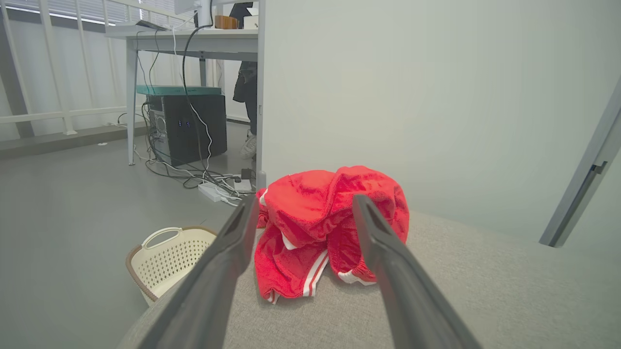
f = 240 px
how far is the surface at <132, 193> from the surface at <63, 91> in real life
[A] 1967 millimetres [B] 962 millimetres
[B]
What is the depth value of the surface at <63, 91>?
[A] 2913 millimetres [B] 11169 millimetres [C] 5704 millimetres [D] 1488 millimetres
[D]
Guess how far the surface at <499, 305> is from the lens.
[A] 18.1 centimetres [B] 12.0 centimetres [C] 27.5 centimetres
[C]
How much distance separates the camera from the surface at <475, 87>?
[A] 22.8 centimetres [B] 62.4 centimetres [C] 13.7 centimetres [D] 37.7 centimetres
[B]
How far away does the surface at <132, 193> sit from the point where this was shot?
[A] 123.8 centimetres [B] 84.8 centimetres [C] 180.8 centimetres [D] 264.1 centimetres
[A]
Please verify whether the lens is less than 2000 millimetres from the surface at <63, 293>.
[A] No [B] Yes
[B]
